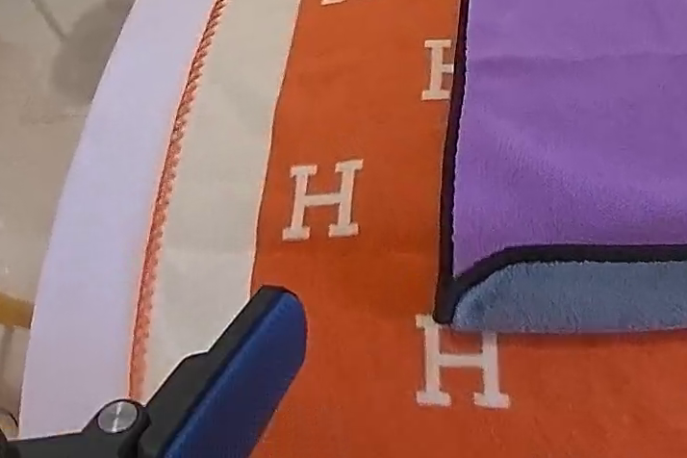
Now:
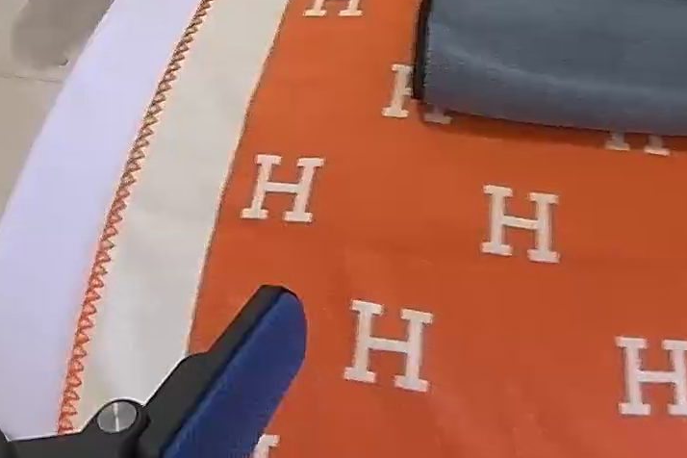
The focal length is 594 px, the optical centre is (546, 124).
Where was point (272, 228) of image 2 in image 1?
[317, 247]
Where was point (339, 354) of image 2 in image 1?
[408, 378]
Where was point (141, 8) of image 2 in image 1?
[150, 30]
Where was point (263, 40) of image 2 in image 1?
[280, 40]
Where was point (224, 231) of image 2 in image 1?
[266, 257]
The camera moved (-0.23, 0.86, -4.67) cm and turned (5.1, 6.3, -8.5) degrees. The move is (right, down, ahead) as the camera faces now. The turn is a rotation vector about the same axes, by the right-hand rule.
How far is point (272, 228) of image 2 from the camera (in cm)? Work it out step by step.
Match in image 1: (317, 247)
Lens distortion: too large to triangulate
Depth: about 32.7 cm
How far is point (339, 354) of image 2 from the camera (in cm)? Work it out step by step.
Match in image 1: (408, 378)
Lens distortion: too large to triangulate
Depth: about 29.1 cm
